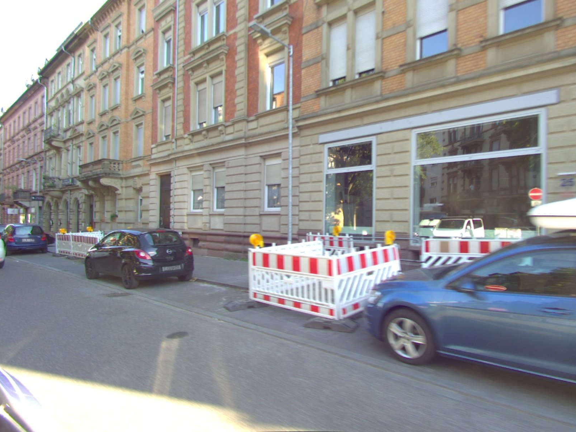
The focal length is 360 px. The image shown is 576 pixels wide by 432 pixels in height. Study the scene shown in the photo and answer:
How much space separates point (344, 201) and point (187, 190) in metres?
8.00

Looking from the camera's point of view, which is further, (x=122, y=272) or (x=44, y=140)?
(x=44, y=140)

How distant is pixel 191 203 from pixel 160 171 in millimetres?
3215

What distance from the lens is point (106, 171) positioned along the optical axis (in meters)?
21.5

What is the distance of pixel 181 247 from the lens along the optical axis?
956 cm

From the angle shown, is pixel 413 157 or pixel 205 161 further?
pixel 205 161

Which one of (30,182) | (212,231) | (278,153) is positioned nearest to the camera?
(278,153)

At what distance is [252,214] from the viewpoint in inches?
538

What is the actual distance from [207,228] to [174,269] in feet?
21.3

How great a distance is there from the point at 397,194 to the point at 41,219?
36658 millimetres

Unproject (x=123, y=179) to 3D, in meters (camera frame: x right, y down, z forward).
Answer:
(-9.76, -2.11, 21.86)

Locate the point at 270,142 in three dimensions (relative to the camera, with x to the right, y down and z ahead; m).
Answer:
(-0.63, -2.63, 13.12)

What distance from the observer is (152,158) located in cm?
1973

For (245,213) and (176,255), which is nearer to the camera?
(176,255)

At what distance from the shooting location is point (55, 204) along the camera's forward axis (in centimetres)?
3267

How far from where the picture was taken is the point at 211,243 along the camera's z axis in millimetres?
15398

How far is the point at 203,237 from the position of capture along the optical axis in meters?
15.8

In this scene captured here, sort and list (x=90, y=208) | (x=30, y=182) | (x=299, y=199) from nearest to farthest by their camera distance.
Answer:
(x=299, y=199) → (x=90, y=208) → (x=30, y=182)

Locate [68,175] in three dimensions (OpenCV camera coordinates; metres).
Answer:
(-17.86, -3.22, 30.24)

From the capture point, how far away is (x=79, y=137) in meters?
28.2

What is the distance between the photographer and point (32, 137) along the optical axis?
3909cm

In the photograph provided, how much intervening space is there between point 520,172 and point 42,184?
1606 inches

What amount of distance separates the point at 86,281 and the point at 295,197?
22.0 ft
